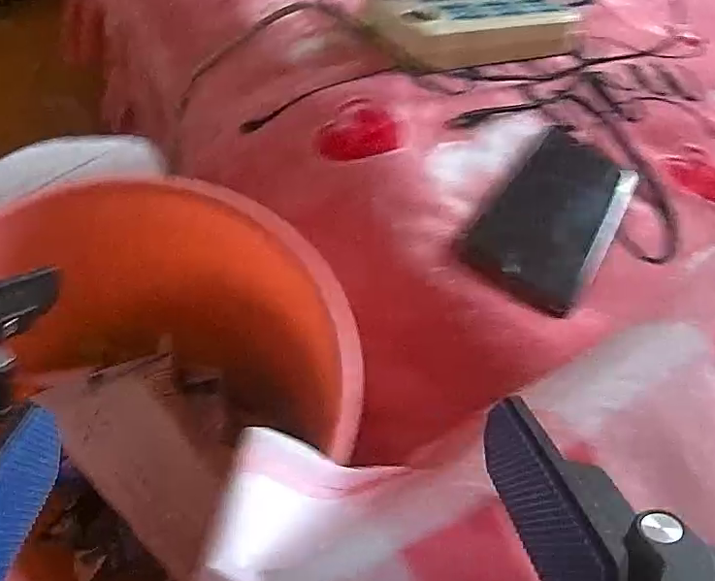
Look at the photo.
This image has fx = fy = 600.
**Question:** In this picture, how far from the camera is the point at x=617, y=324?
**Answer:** Approx. 27.4cm.

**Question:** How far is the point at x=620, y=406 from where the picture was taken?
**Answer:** Approx. 14.8cm.

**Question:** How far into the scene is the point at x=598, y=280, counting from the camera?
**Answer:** Approx. 29.0cm.

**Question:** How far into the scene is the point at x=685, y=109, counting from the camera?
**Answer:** Approx. 39.9cm.

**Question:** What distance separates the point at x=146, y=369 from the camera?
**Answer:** Approx. 31.4cm.

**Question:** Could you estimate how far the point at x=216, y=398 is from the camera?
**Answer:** Approx. 37.4cm.

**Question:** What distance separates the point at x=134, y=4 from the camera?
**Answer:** Approx. 55.8cm.

